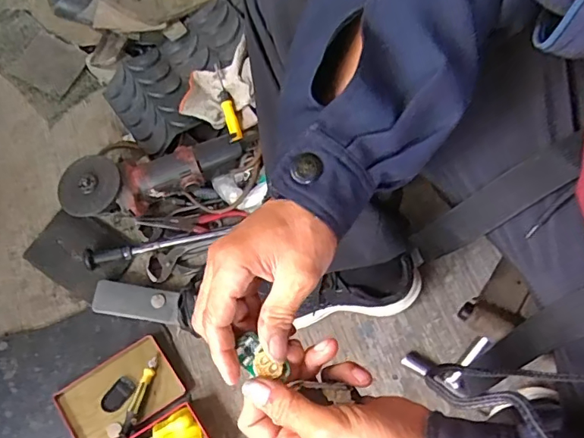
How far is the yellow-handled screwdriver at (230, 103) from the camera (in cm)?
77.9
